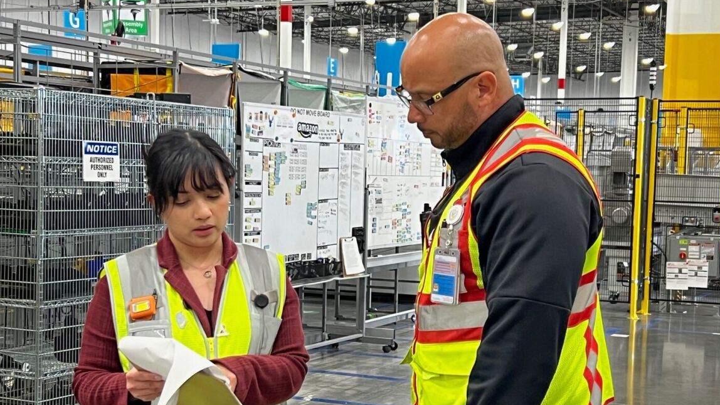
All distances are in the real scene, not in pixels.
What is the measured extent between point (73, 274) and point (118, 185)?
542 millimetres

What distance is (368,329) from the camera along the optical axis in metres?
8.16

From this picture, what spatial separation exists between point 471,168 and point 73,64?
6.96 m

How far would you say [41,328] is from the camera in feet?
12.8

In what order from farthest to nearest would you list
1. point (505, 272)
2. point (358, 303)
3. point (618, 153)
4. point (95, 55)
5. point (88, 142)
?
point (618, 153) → point (358, 303) → point (95, 55) → point (88, 142) → point (505, 272)

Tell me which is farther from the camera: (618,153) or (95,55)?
(618,153)

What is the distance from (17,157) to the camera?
3983 mm

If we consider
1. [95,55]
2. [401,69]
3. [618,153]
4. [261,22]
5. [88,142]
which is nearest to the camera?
[401,69]

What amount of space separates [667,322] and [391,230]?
3.77 m

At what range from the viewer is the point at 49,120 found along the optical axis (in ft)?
13.0

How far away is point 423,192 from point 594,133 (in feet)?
10.6

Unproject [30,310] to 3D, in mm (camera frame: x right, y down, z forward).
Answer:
(-1606, 527, 3938)

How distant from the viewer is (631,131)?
10.4 meters

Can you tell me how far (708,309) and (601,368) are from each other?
32.6 feet

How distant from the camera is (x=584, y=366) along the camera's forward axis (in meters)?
1.60

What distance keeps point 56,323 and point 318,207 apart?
10.9ft

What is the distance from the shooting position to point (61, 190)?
4021mm

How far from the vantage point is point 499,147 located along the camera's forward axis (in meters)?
1.57

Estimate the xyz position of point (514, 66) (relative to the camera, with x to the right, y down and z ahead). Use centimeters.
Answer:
(764, -671, 3978)

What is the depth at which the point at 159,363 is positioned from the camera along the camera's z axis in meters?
1.58

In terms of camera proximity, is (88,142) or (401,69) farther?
(88,142)

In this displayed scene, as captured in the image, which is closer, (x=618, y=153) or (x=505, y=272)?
(x=505, y=272)

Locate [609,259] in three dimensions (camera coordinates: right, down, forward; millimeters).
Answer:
(3357, 764, 10803)
